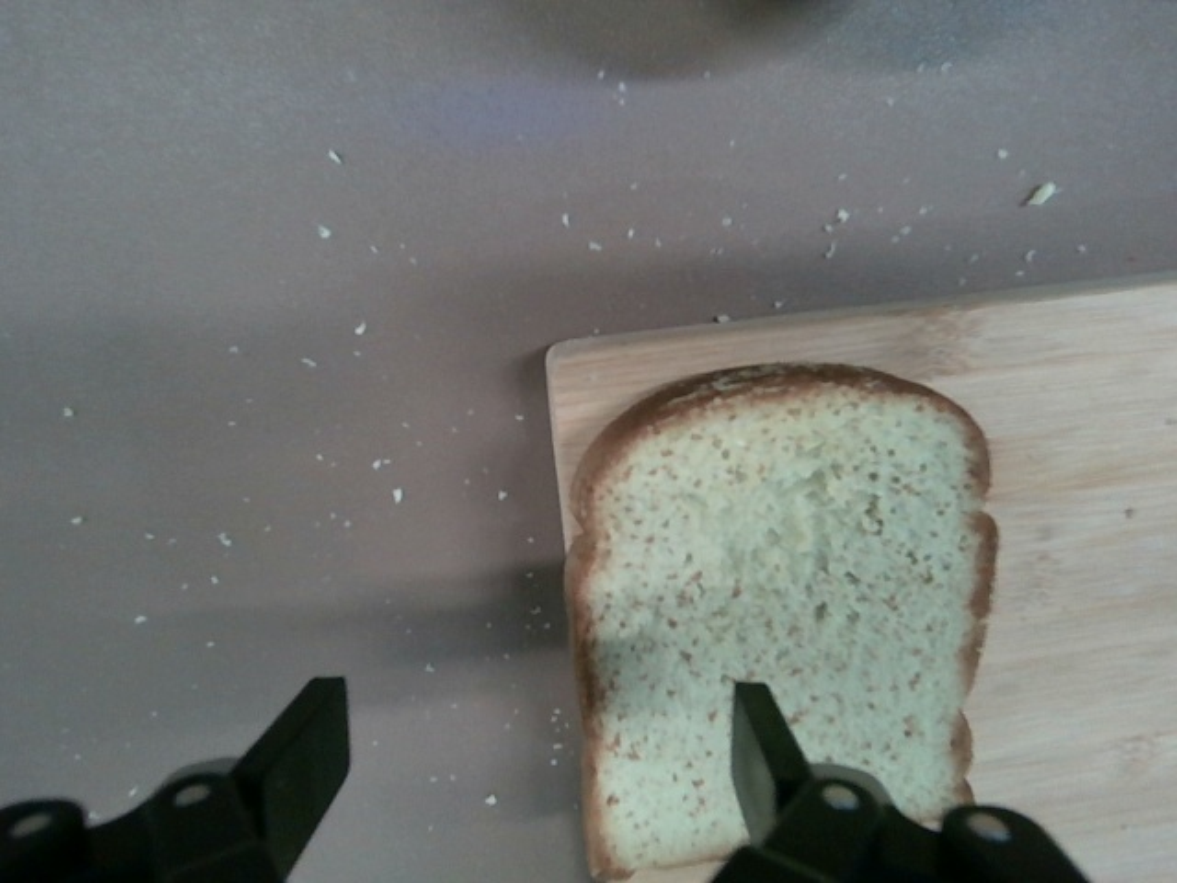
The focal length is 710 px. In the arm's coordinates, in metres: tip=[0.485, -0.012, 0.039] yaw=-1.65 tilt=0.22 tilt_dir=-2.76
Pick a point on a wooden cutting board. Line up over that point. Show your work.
Wooden cutting board: pixel (1063, 372)
Where the gripper would land: (538, 602)
Gap right in the picture ≈ 0.137 m
Gap up in the picture ≈ 0.067 m
Picture right, in the arm's axes = (cos(yaw), sin(yaw)) = (cos(-1.65), sin(-1.65)) = (-0.079, -0.997)
Picture up, in the arm's axes = (-sin(yaw), cos(yaw)) = (0.997, -0.079)
Move = gap right × picture right + gap up × picture up = 0.137 × (-0.079, -0.997) + 0.067 × (0.997, -0.079) = (0.056, -0.142) m
New position = tip + move = (0.485, -0.012) + (0.056, -0.142) = (0.541, -0.154) m
Distance to move = √(0.056² + (-0.142)²) = 0.153 m
Lined up already (within 0.02 m)? 0.153 ≥ 0.02, so no
